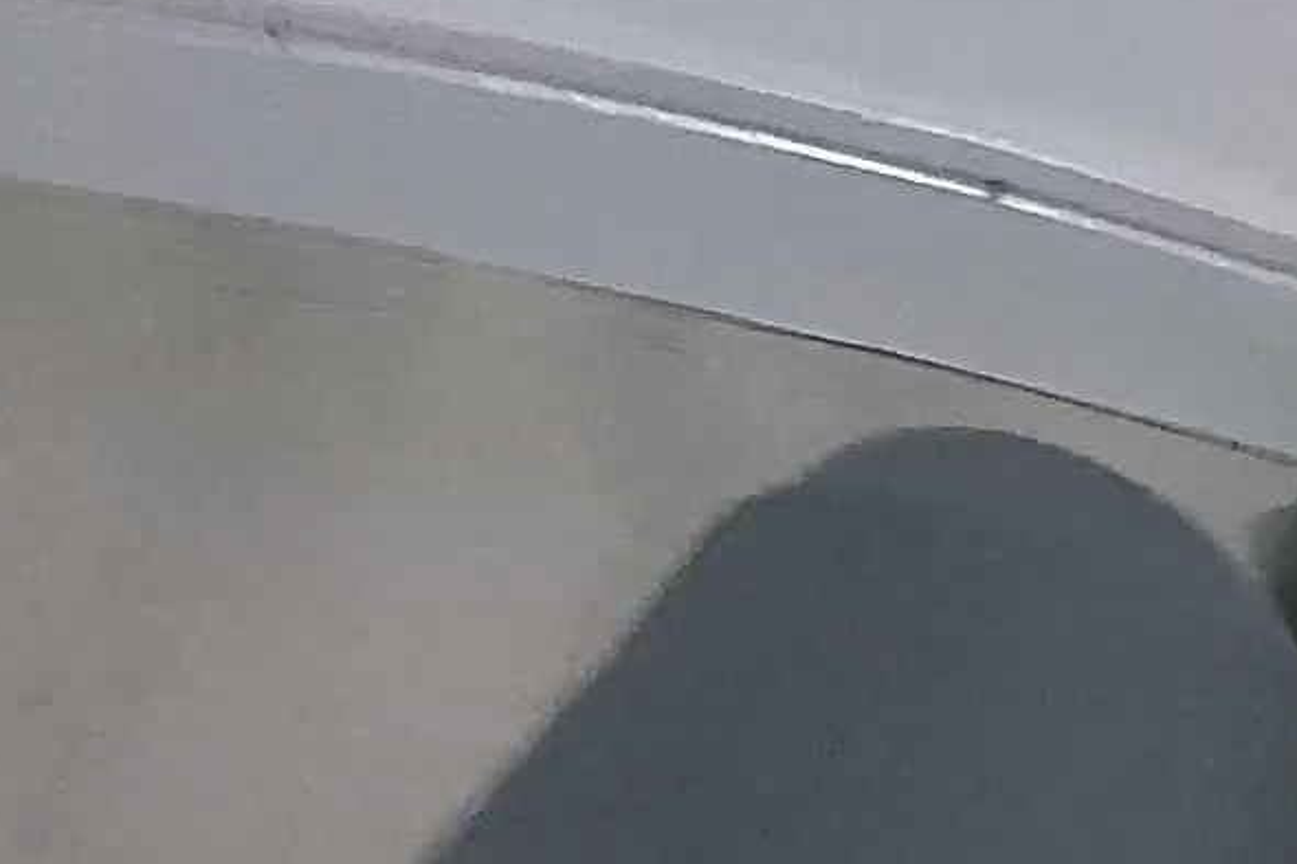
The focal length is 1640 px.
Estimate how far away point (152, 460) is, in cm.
35.0
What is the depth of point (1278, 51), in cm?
48.8
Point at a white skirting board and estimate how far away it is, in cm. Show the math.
Location: (825, 223)
Edges: (887, 348), (932, 135)
Apparent span = √((932 - 887)² + (348 - 135)²) = 218 px
Real span ≈ 7.1 cm
Distance from the camera = focal length × real span / apparent span = 1640 × 7.1 / 218 = 53.4 cm
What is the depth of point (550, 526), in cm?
36.9
